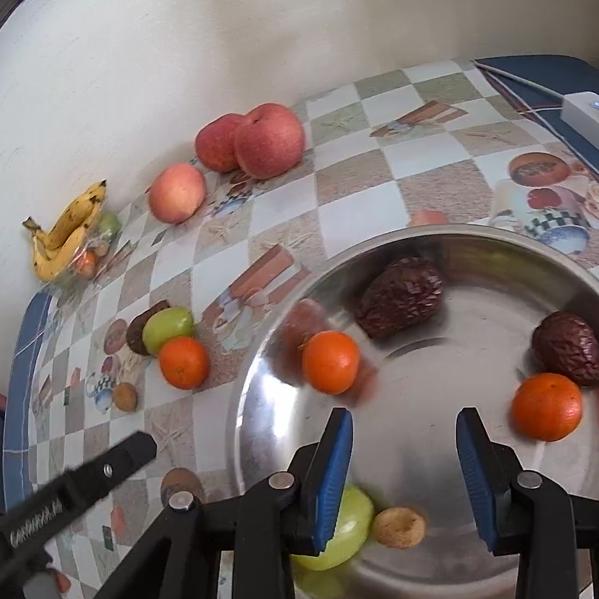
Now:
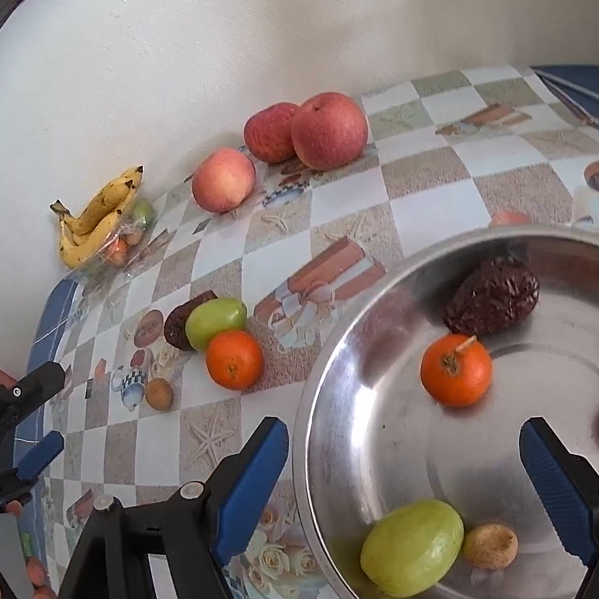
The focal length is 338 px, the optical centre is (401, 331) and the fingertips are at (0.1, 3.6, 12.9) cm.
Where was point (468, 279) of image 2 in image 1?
[375, 280]
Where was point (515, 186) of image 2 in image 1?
[436, 185]
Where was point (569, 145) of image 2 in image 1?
[497, 139]
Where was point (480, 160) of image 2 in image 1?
[406, 160]
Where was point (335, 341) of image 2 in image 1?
[258, 344]
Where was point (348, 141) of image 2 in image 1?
[285, 151]
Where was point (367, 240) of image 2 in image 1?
[295, 247]
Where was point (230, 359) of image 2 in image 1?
[178, 363]
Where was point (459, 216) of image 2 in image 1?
[378, 219]
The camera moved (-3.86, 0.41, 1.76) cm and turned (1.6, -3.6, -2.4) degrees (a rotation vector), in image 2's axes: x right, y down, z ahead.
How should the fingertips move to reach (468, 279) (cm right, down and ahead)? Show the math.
In image 1: (375, 280)
Lens distortion: small
Without the rotation = (375, 280) rotated by (-1.6, 3.6, 2.4) degrees = (398, 289)
Disparity in x = 398 - 468 = -70 px
Pixels from centre = 398 - 401 = -3 px
Depth = (focal length × move right - pixels from centre × move ahead) / disparity = (338 × (-3.86) - (-3) × 1.76) / (-70) = (-1304.68 - (-5.28)) / (-70) = -1299.4 / (-70) = 18.6 cm
Right of the camera = (x - centre x) × depth / focal length = (468 - 401) × 18.6 / 338 = 3.7 cm
Down from the camera = (y - centre y) × depth / focal length = (279 - 331) × 18.6 / 338 = -2.9 cm
From the fingertips = (right, down, depth) - fingertips = (3.7, -2.9, 18.6) - (0.1, 3.6, 12.9) = (3.6, -6.5, 5.7) cm
Between the fingers? no
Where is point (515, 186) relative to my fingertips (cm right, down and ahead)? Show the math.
In image 1: (436, 185)
Lens distortion: too large to triangulate
Depth by eye ≈ 22.8 cm
Right of the camera ≈ 8.6 cm
Down from the camera ≈ -10.9 cm
From the fingertips = (right, down, depth) - fingertips = (8.6, -10.9, 22.8) - (0.1, 3.6, 12.9) = (8.5, -14.5, 9.9) cm
Between the fingers? no
